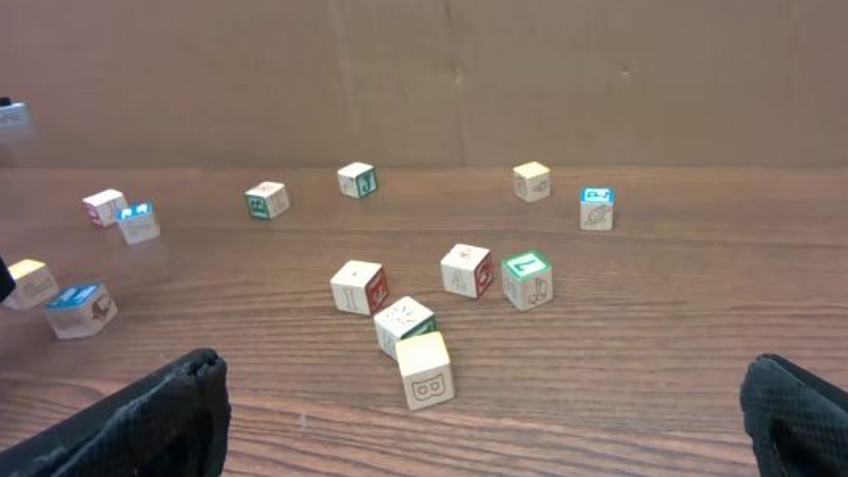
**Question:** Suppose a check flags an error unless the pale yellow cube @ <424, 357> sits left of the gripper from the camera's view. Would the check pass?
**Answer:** yes

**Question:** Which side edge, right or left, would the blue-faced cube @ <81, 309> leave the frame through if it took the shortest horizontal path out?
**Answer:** left

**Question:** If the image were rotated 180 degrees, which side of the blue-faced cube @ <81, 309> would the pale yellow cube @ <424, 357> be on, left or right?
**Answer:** left

